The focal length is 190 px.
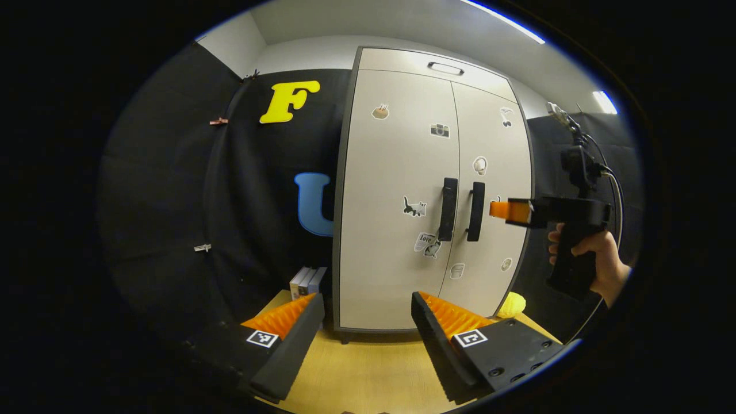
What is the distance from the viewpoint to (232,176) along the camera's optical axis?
70.6cm

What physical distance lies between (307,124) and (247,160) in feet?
1.126

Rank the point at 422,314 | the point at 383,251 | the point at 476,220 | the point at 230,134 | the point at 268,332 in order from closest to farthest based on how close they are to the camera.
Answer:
the point at 268,332 < the point at 422,314 < the point at 476,220 < the point at 383,251 < the point at 230,134

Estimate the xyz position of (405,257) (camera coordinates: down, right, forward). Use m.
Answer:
(0.122, 0.089, 0.391)

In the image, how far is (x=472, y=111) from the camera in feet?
1.146

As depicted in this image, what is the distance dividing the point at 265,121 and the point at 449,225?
0.916m

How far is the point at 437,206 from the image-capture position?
0.376 meters

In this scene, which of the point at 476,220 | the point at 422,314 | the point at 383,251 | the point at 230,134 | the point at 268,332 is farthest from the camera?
the point at 230,134

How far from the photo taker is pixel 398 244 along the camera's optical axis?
1.268ft

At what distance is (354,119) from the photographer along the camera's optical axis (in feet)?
1.174

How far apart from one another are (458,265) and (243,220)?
89.5cm

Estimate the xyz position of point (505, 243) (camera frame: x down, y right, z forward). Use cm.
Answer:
(10.1, 36.6, 37.5)

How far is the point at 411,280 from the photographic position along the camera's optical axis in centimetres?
39.8

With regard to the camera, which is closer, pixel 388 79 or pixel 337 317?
pixel 388 79

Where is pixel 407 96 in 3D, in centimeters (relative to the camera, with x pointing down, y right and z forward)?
(-30.4, 10.0, 35.2)

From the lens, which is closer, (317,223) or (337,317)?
(337,317)

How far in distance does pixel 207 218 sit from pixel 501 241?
116.1 cm

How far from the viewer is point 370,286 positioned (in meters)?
0.401

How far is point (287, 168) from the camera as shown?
29.14 inches

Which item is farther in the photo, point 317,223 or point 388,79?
point 317,223

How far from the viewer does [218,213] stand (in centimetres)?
69.5

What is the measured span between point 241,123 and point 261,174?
356 mm

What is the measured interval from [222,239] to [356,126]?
87.6 cm
